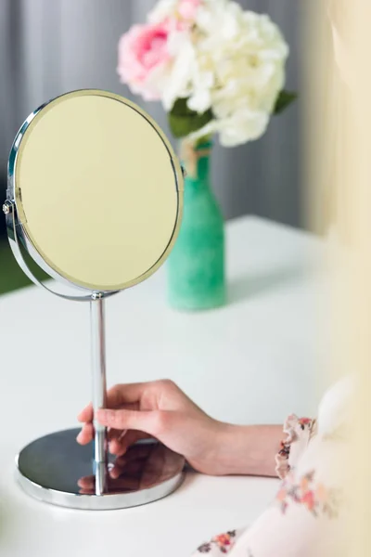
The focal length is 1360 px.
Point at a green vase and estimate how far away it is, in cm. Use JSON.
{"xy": [198, 241], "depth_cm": 156.6}
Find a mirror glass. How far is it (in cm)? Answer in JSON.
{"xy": [97, 190], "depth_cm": 111.4}
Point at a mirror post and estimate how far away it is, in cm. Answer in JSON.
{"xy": [99, 390], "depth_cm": 116.4}
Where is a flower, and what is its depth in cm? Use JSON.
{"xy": [238, 72], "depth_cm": 147.7}
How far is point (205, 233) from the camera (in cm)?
156.6
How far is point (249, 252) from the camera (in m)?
1.786
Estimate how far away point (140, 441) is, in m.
1.213
